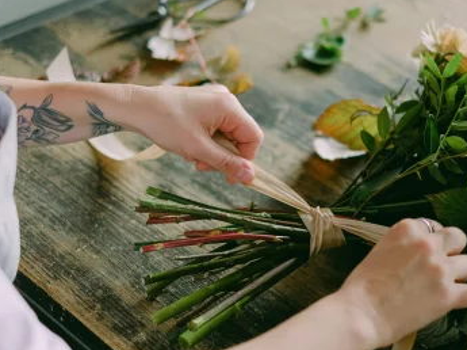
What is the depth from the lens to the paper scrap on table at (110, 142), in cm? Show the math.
Edges: (57, 54), (156, 158)
True size across the view ~ 20.5 cm
Size in the image = sqrt((156 - 57)**2 + (158 - 54)**2) = 144 px
Focal length ~ 760 px
Depth = focal length * true size / size in the image = 760 * 20.5 / 144 = 108.2 cm
